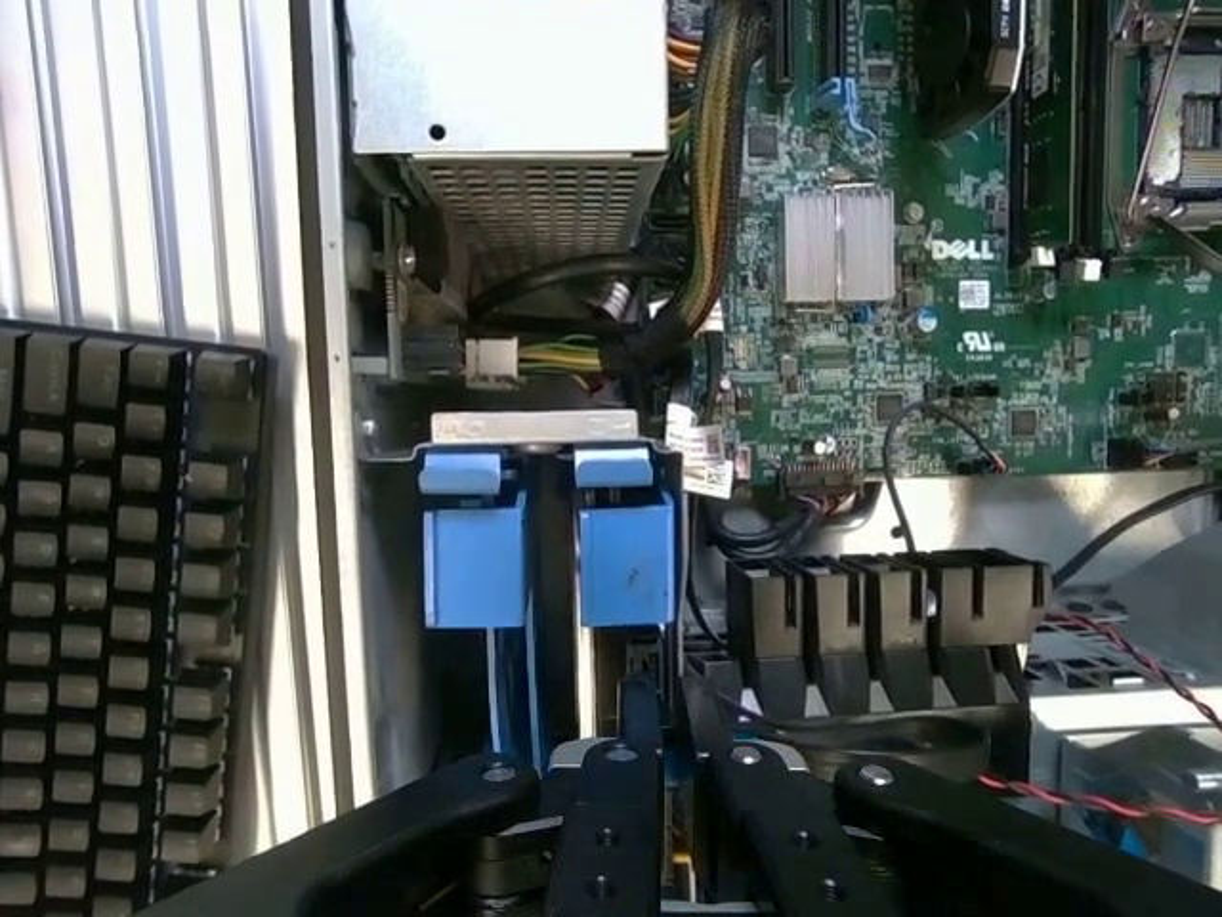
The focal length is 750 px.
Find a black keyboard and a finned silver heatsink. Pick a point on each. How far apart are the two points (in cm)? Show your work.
Black keyboard: pixel (128, 434), depth ≈ 27.7 cm
Finned silver heatsink: pixel (837, 234), depth ≈ 29.4 cm
Offset in the image plane ≈ 28.0 cm
Depth offset = 29.4 − 27.7 = 1.7 cm
Total distance = √(offset in the image plane² + depth offset²) = √(28.0² + 1.7²) = 28.1 cm
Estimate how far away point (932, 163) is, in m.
0.302
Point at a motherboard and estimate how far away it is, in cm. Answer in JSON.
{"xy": [965, 266], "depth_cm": 30.7}
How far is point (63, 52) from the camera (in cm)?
29.9
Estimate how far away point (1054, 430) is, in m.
0.316
